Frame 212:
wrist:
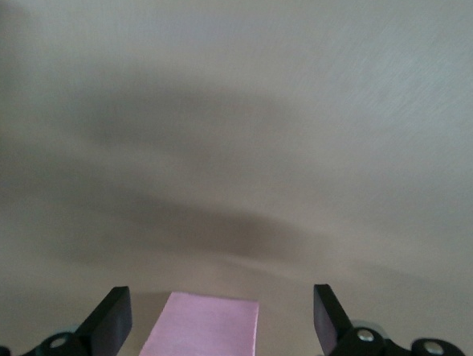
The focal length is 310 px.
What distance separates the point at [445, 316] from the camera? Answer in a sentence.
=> Relative to the camera, the point at [445, 316] sits at a depth of 20.3cm.
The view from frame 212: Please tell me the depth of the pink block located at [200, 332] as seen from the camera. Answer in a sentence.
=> The picture puts the pink block located at [200, 332] at a depth of 19.5cm.
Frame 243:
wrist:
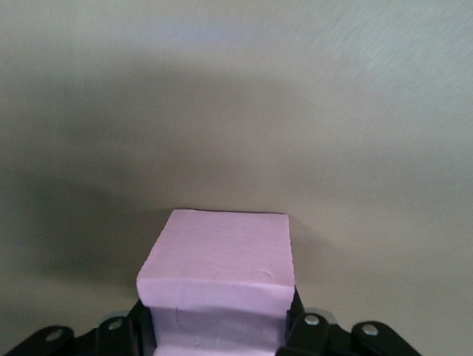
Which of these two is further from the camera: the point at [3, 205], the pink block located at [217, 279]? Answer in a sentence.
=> Between the point at [3, 205] and the pink block located at [217, 279], the more distant from the lens is the point at [3, 205].
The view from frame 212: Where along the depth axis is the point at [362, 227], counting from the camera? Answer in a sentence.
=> Measured from the camera, the point at [362, 227] is 19.3cm away.
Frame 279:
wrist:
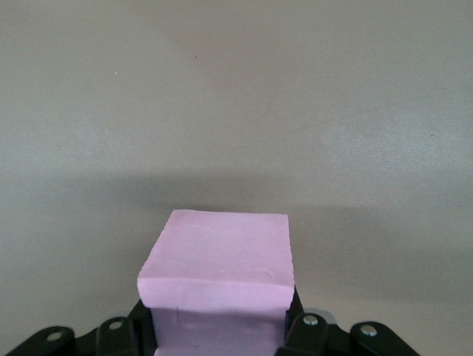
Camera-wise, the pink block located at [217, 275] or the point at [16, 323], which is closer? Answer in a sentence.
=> For the pink block located at [217, 275] versus the point at [16, 323], closer to the camera is the pink block located at [217, 275].
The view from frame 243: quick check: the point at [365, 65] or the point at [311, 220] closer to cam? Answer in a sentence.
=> The nearer to the camera, of the point at [365, 65] and the point at [311, 220], is the point at [365, 65].
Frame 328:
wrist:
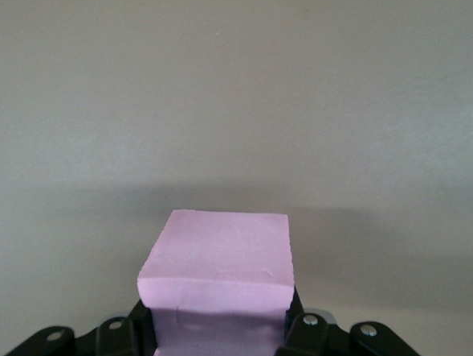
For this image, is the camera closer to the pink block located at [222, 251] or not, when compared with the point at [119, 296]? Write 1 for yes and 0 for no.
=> 1
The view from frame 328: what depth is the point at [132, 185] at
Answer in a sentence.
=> Measured from the camera, the point at [132, 185] is 29.7cm away.
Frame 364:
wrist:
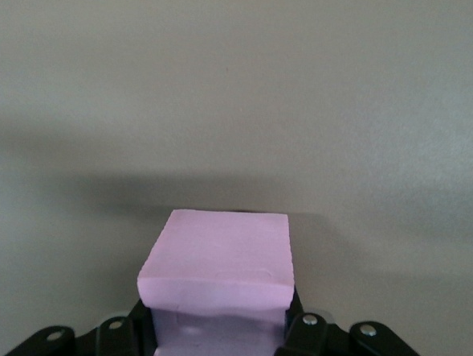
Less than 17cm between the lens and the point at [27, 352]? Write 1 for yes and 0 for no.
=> 1
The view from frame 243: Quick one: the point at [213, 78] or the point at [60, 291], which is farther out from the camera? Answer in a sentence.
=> Looking at the point at [60, 291] and the point at [213, 78], the one further back is the point at [60, 291].
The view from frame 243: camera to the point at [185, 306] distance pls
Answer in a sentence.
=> The distance between the lens and the point at [185, 306] is 11.9cm.
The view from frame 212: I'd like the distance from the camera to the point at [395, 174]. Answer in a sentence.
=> The camera sees the point at [395, 174] at a depth of 18.2cm.
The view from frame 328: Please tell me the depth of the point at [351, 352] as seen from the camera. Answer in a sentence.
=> The camera's distance to the point at [351, 352] comes out to 10.2cm.
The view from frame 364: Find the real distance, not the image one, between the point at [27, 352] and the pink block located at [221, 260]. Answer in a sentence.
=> In the real scene, the point at [27, 352] and the pink block located at [221, 260] are separated by 6.9cm, point to point.
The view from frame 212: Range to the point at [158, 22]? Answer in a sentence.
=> Looking through the camera, the point at [158, 22] is about 17.5cm away.
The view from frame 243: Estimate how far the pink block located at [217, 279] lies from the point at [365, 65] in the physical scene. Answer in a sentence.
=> Between the point at [365, 65] and the pink block located at [217, 279], the distance is 11.4cm.
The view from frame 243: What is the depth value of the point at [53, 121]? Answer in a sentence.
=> Measured from the camera, the point at [53, 121] is 16.4cm away.
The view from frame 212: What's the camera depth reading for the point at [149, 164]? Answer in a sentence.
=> The distance from the camera to the point at [149, 164] is 20.0cm.
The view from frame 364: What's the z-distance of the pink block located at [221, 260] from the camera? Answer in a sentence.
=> The camera is separated from the pink block located at [221, 260] by 12.6cm.
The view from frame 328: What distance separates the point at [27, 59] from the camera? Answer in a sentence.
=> The picture puts the point at [27, 59] at a depth of 31.8cm.
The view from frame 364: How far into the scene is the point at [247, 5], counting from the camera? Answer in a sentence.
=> From the lens, the point at [247, 5] is about 21.0cm away.
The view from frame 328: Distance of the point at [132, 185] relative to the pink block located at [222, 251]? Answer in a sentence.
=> The Euclidean distance from the pink block located at [222, 251] to the point at [132, 185] measures 19.0cm.
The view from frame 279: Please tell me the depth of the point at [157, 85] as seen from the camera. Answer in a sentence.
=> The estimated depth of the point at [157, 85] from the camera is 29.1cm.
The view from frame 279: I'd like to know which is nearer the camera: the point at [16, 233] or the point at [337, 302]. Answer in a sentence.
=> Of the point at [16, 233] and the point at [337, 302], the camera is closer to the point at [337, 302].
